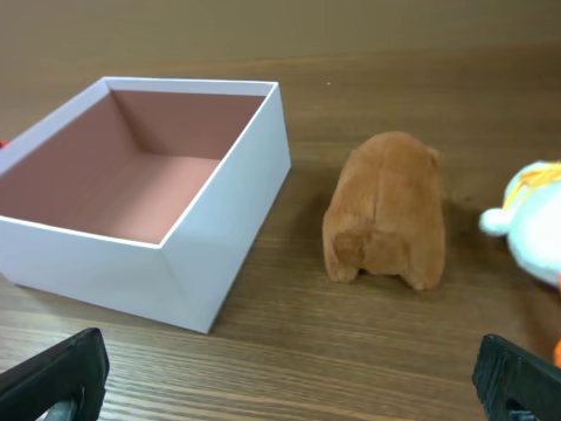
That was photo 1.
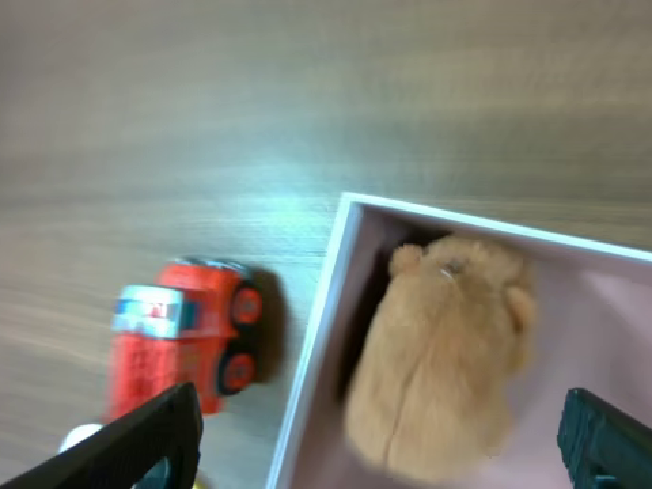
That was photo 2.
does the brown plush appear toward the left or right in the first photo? Right.
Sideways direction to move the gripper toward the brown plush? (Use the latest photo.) Right.
